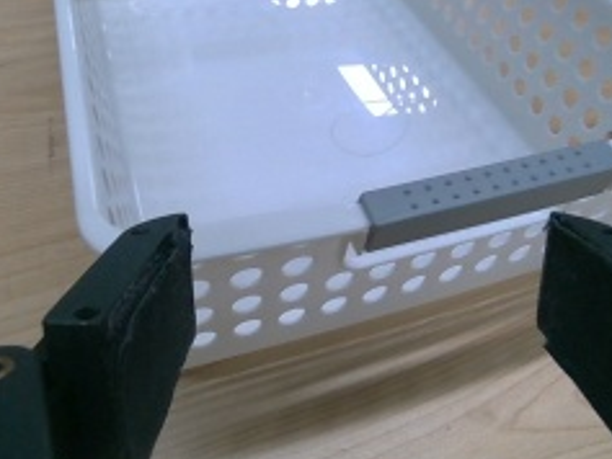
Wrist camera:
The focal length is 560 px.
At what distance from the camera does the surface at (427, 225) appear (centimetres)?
13.8 cm
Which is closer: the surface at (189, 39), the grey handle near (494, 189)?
the grey handle near (494, 189)
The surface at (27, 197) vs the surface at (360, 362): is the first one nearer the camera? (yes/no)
no
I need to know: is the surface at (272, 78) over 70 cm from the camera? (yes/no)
no
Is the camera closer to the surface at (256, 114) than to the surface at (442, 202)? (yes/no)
no
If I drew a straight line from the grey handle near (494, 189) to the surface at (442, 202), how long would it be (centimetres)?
1.5 cm
